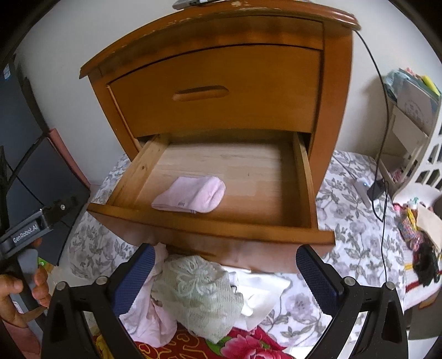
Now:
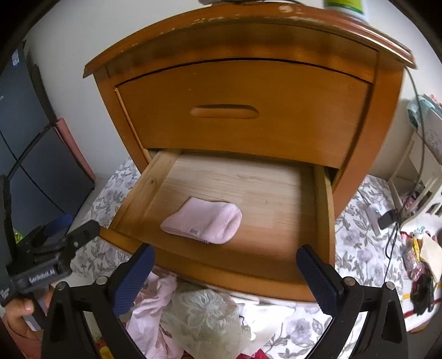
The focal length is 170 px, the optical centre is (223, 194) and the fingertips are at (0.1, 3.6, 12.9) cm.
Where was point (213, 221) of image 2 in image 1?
[199, 192]
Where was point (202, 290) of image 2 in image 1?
[191, 256]
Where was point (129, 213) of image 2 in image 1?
[123, 194]
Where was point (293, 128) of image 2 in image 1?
[260, 99]
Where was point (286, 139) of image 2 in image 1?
[255, 110]
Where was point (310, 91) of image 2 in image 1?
[268, 65]
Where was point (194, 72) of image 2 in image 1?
[172, 64]
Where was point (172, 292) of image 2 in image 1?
[163, 261]
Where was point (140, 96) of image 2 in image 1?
[129, 90]
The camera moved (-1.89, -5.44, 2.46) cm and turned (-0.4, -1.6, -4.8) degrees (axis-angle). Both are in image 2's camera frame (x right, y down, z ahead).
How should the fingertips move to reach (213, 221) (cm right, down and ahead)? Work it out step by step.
In image 1: (199, 192)
Lens distortion: small
With the camera's turn undone = (199, 192) rotated by (0.4, 1.6, 4.8) degrees = (204, 189)
Parallax in y = 189 - 221 = -32 px
Pixels from centre = 189 - 194 = -5 px
Depth = (focal length * move down - pixels from centre * move ahead) / parallax = (170 * (-5.44) - (-5) * 2.46) / (-32) = (-924.8 - (-12.3)) / (-32) = -912.5 / (-32) = 28.5 cm
Right of the camera = (x - centre x) * depth / focal length = (213 - 223) * 28.5 / 170 = -1.7 cm
Down from the camera = (y - centre y) * depth / focal length = (221 - 194) * 28.5 / 170 = 4.5 cm
From the fingertips = (right, down, depth) - fingertips = (-1.7, 4.5, 28.5) - (0.1, 3.6, 12.9) = (-1.8, 0.9, 15.6) cm
Is that point where the fingertips would close? no
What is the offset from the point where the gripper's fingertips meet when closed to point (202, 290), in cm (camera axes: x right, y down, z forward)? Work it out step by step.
In image 1: (191, 256)
Lens distortion: too large to triangulate
Depth by eye ~ 22.7 cm
Right of the camera ~ -3.2 cm
Down from the camera ~ 14.7 cm
From the fingertips = (right, down, depth) - fingertips = (-3.2, 14.7, 22.7) - (0.1, 3.6, 12.9) = (-3.3, 11.1, 9.8) cm
Is that point where the fingertips would close? no
